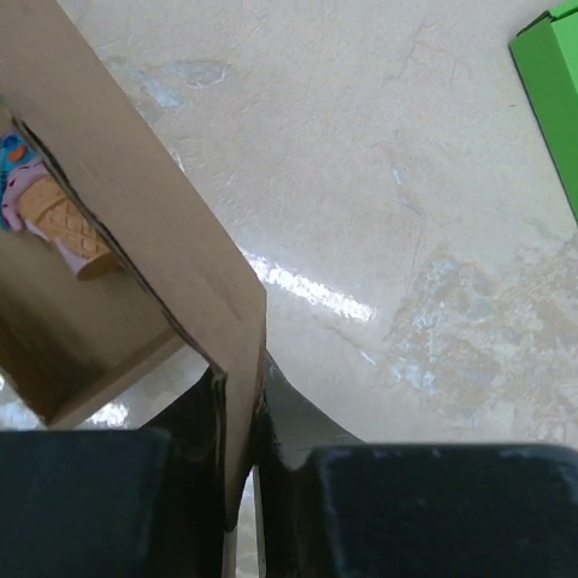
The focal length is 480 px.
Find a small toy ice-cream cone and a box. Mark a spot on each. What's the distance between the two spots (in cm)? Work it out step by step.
Small toy ice-cream cone: at (48, 211), depth ≈ 18.5 cm
Box: at (570, 53), depth ≈ 24.5 cm
Offset in the image plane ≈ 26.4 cm
Depth offset = 24.5 − 18.5 = 6.0 cm
Distance = √(offset in the image plane² + depth offset²) = √(26.4² + 6.0²) = 27.1 cm
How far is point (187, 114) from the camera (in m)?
0.235
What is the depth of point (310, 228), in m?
0.248
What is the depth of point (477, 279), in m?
0.266
